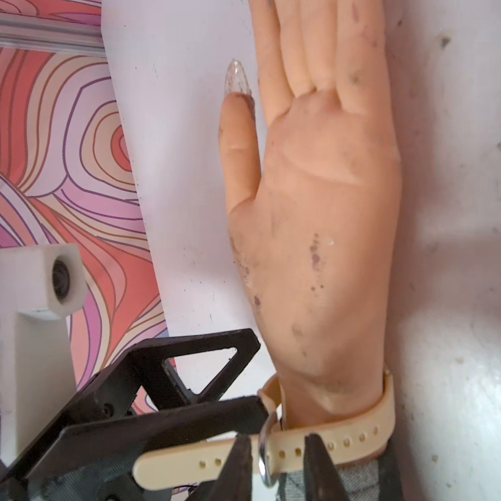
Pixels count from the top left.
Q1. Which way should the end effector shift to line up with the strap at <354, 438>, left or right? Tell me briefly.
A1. Right for the strap at <354, 438>.

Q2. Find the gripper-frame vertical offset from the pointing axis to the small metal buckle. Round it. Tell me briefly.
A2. 2 centimetres down in the wrist view.

